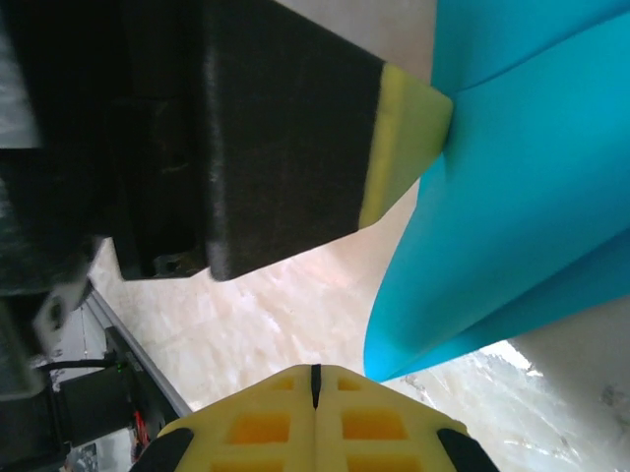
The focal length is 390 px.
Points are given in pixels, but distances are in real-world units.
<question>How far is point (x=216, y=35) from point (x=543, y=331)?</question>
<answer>96 mm.</answer>
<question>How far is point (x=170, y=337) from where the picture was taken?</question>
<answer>310 mm.</answer>
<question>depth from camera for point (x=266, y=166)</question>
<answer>75 mm.</answer>
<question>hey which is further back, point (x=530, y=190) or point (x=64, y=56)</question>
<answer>Point (x=530, y=190).</answer>
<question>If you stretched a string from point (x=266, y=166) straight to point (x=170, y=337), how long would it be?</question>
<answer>274 mm.</answer>
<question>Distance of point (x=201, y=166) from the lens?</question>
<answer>75 mm.</answer>
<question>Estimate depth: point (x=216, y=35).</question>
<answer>61 mm.</answer>
